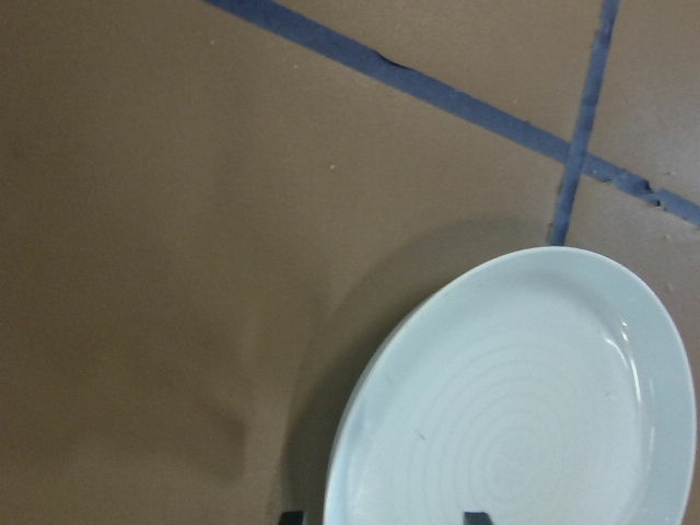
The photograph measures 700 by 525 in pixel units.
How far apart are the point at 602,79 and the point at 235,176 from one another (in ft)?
0.56

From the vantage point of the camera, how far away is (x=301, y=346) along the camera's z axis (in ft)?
0.58

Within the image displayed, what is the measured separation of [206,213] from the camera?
0.16 m

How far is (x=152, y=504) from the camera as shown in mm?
160

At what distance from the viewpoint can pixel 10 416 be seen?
0.14m

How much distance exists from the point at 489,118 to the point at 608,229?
3.22 inches

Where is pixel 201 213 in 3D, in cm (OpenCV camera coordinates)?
(-4.7, -1.6, 16.1)

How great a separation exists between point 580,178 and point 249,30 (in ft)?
0.50

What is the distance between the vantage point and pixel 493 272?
19.1 cm

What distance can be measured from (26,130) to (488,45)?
6.48 inches

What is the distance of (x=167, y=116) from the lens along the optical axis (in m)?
0.16

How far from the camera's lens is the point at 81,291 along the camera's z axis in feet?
0.49

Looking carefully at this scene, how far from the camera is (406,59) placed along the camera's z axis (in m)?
0.19

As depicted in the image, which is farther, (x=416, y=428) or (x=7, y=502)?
(x=416, y=428)

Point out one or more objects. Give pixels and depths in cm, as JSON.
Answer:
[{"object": "plate", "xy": [513, 405], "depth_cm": 21.3}]

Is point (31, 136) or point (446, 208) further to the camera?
point (446, 208)

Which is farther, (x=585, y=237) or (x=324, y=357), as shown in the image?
(x=585, y=237)

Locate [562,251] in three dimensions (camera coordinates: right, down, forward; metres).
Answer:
(0.083, -0.006, 0.198)
